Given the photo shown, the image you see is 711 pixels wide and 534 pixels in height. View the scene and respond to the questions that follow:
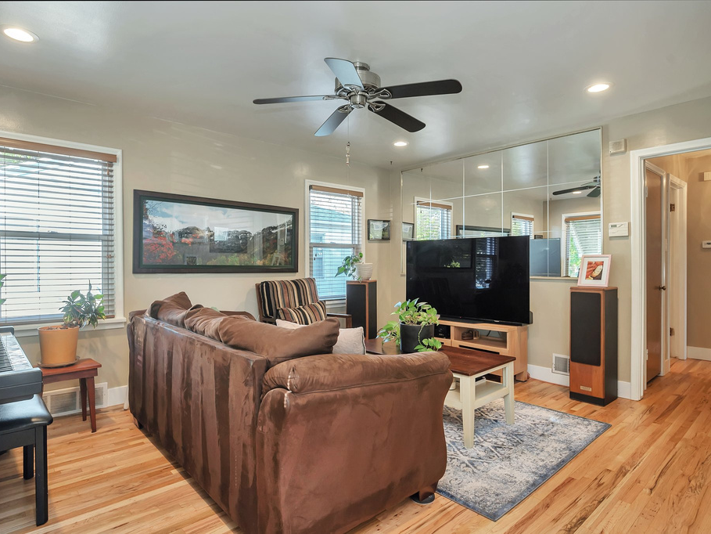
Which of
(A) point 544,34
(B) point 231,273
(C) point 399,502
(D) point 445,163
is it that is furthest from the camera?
(D) point 445,163

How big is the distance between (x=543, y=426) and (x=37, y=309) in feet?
12.5

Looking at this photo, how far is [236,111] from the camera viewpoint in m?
3.52

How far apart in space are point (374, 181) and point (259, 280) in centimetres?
207

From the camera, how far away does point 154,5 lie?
3.25ft

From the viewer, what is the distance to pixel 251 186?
433 centimetres

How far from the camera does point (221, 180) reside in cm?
412

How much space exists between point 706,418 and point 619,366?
2.24 feet

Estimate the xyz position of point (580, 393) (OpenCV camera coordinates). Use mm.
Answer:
(1901, 1066, 3589)

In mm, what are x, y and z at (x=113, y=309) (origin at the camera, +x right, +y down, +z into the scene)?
(-2004, 352, 3494)

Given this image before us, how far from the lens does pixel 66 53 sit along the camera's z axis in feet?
8.17

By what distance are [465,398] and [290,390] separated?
5.09 feet

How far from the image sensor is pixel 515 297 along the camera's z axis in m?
4.10

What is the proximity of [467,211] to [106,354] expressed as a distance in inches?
150

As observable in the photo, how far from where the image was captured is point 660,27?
2.27m

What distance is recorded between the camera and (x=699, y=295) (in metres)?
4.96

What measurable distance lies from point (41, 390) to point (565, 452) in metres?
2.77

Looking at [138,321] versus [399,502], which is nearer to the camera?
[399,502]

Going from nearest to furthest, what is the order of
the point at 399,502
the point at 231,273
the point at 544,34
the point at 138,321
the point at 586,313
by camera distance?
1. the point at 399,502
2. the point at 544,34
3. the point at 138,321
4. the point at 586,313
5. the point at 231,273

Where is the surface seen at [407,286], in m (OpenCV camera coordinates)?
(0.63, 0.24, 5.09)

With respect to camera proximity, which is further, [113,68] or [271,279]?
[271,279]

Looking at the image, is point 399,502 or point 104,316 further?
point 104,316

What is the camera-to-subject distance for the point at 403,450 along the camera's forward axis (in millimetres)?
1828
